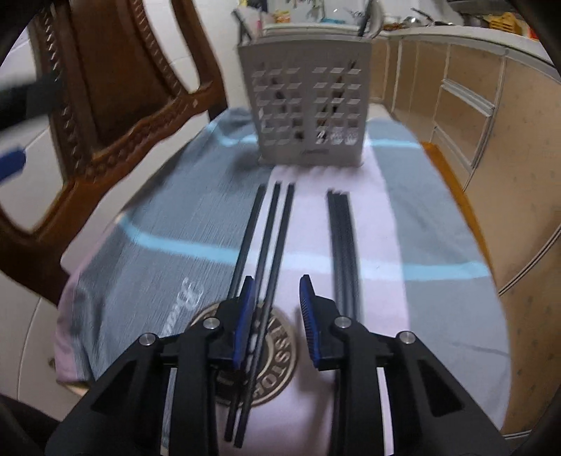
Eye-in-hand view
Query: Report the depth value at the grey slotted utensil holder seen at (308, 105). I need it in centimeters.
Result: 20.3 centimeters
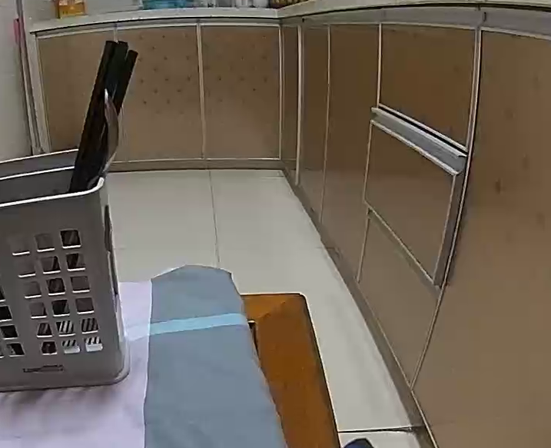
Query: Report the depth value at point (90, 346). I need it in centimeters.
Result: 32.1 centimeters
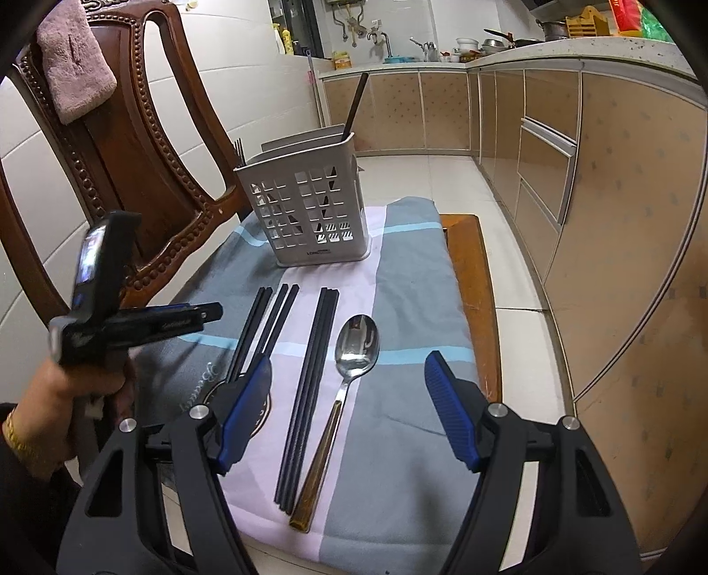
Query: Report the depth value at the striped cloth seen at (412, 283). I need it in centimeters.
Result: 29.9 centimeters
